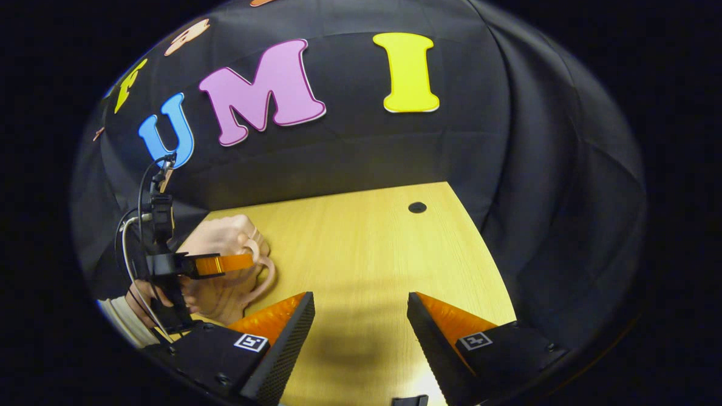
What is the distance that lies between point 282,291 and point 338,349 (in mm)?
202

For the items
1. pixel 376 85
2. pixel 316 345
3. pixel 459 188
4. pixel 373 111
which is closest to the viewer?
pixel 316 345

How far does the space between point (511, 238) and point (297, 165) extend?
844 mm

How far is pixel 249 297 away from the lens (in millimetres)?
330

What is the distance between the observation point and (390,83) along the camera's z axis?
0.420 metres

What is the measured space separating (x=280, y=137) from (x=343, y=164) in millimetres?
214

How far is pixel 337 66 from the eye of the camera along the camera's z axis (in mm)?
378

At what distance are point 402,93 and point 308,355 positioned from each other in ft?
2.317

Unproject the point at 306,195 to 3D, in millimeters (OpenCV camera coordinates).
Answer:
(-192, -33, 670)

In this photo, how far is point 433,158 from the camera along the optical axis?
584mm

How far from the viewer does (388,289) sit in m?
0.354

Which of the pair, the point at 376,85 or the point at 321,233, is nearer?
the point at 376,85

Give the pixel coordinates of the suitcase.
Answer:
(224, 230)

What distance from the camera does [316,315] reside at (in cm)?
31.9

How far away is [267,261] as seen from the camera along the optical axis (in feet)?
1.334

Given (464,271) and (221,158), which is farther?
(221,158)

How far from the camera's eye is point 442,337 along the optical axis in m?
0.072

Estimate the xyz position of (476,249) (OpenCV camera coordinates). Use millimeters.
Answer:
(272, 118, 389)
